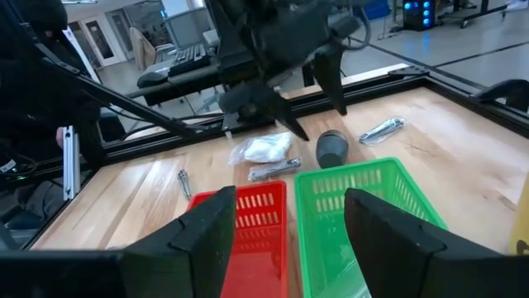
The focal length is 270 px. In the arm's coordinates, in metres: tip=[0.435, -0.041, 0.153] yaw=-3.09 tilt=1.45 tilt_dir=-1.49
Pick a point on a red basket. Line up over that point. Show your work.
Red basket: at (249, 223)
Spot straight below the gripper: below the picture
Offset right in the picture ~ -0.069 m
Offset up in the picture ~ 0.159 m
Picture right, in the arm's axes = (cos(yaw), sin(yaw)) = (cos(-3.09), sin(-3.09)) = (-0.999, -0.052)
Picture up, in the arm's axes = (-sin(yaw), cos(yaw)) = (0.052, -0.999)
Move = offset right * picture right + offset up * picture up = -0.069 * (-0.999, -0.052) + 0.159 * (0.052, -0.999) = (0.077, -0.155) m
Goal = tip + move = (0.435, -0.041) + (0.077, -0.155) = (0.512, -0.196) m
Length of the move = sqrt(0.077**2 + (-0.155)**2) = 0.173 m
Lined up already (within 0.02 m)? 0.173 >= 0.02, so no
